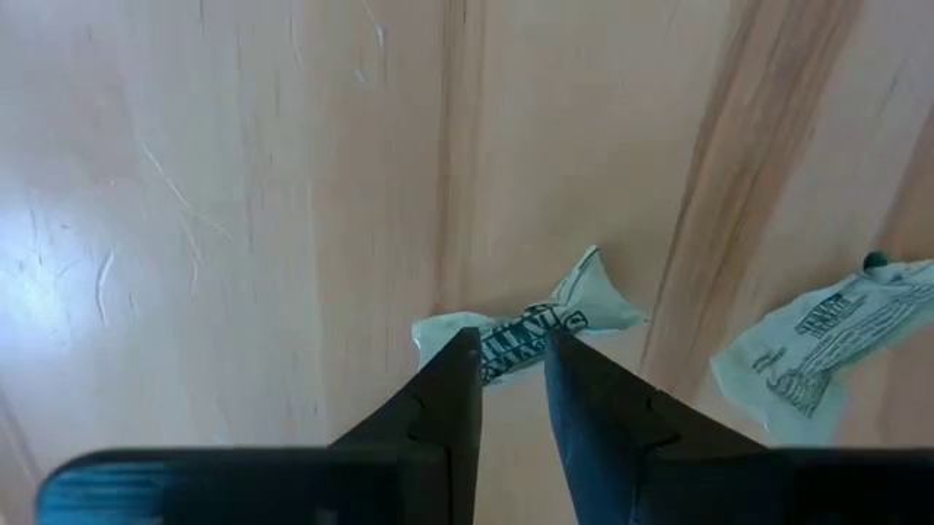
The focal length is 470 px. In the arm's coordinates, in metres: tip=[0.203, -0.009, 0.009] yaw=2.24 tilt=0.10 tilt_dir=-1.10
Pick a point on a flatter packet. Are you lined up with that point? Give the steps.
Flatter packet: pixel (777, 369)
Going straight down, the gripper lands at: (515, 325)
Error right in the picture ~ 0.065 m
Error up in the picture ~ -0.008 m
Picture right, in the arm's axes = (cos(yaw), sin(yaw)) = (cos(2.24), sin(2.24)) = (-0.620, 0.784)
Picture up, in the arm's axes = (-sin(yaw), cos(yaw)) = (-0.784, -0.620)
Move = error right * picture right + error up * picture up = 0.065 * (-0.620, 0.784) + (-0.008) * (-0.784, -0.620) = (-0.034, 0.056) m
Target = tip + move = (0.203, -0.009) + (-0.034, 0.056) = (0.169, 0.047) m
Distance to move = sqrt((-0.034)**2 + 0.056**2) = 0.066 m
Lined up (within 0.02 m)? 0.066 >= 0.02, so no
